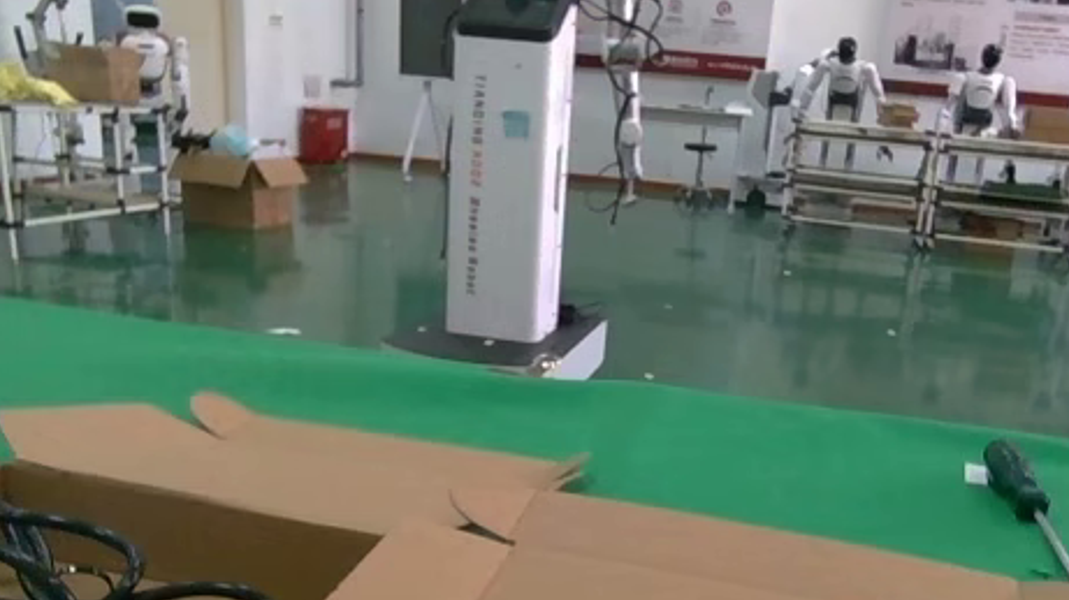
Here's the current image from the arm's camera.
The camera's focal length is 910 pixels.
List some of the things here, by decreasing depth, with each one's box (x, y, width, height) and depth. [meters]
- red box: [299, 107, 51, 57], 6.537 m
- metal shelf rack: [781, 118, 154, 123], 6.172 m
- brown cardboard box: [877, 100, 41, 27], 6.026 m
- white robot: [793, 37, 90, 132], 5.994 m
- white robot: [944, 44, 76, 93], 5.826 m
- brown cardboard box: [174, 153, 134, 76], 5.028 m
- white robot: [118, 5, 72, 122], 4.871 m
- brown cardboard box: [46, 44, 95, 60], 4.434 m

